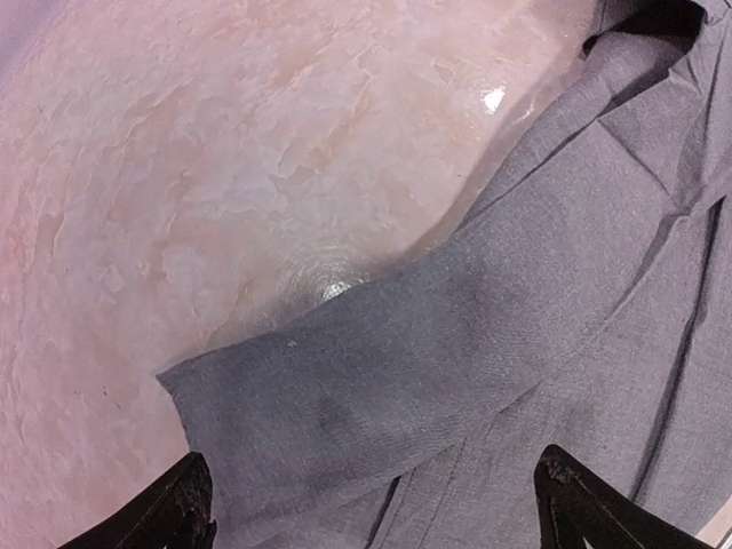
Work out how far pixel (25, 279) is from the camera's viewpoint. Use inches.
8.7in
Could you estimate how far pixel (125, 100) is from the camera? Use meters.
0.223m
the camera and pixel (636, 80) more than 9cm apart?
yes
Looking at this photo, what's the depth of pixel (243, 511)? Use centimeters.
18.5cm
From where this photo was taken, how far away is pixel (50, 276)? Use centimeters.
21.8cm
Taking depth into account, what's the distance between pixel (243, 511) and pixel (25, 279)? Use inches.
8.8in
